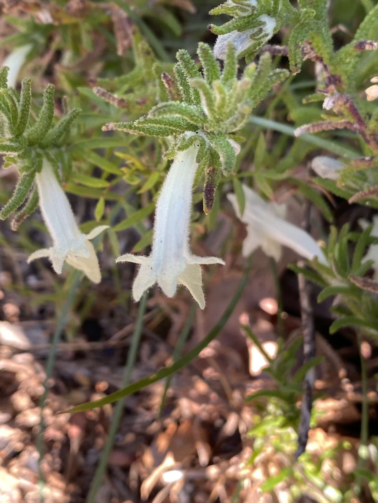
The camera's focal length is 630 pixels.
- So how far away from us is the green stem seen at 51,362 in this picture?
A: 204 millimeters B: 133 millimeters C: 311 millimeters
- B
- So how far away from us is the hairy flower tube seen at 172,236 in this picture?
A: 88 millimeters B: 178 millimeters C: 253 millimeters D: 125 millimeters
- A
- So how far away from us is the green leaf seen at 175,365 in this picture?
A: 104 millimeters B: 53 millimeters C: 27 millimeters D: 205 millimeters
- A
- So how far away from us is the dark woody twig seen at 307,349 in this picture?
A: 335 millimeters B: 119 millimeters C: 71 millimeters D: 200 millimeters
- B
- What is the length of the hairy flower tube seen at 172,236 at its widest or tallest, whichever is longer?
- 23 millimeters
